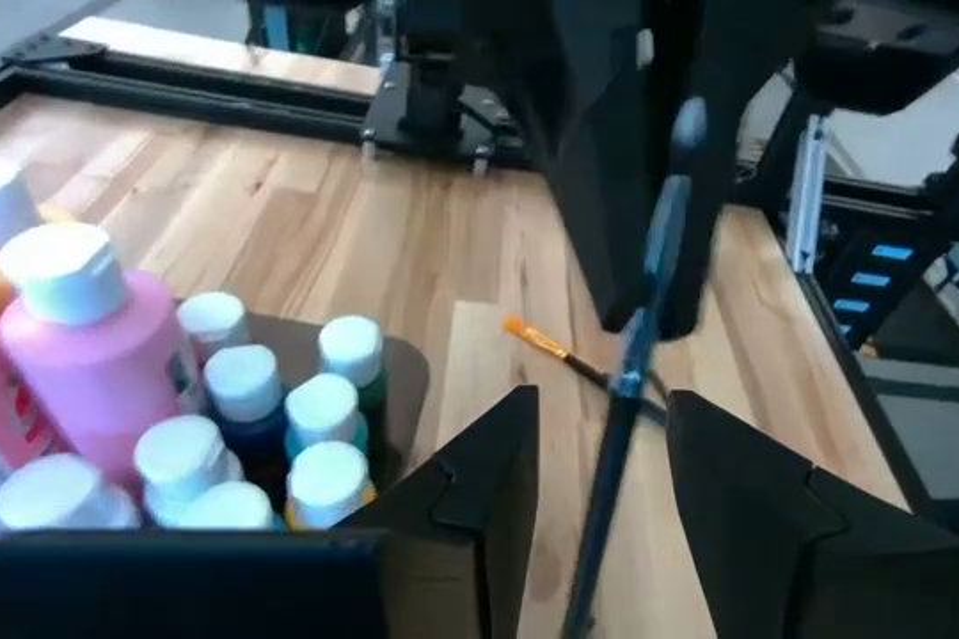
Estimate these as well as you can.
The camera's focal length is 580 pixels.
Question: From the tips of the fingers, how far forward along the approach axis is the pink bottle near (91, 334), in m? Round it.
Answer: 0.08 meters or so.

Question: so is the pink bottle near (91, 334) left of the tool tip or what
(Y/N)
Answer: Y

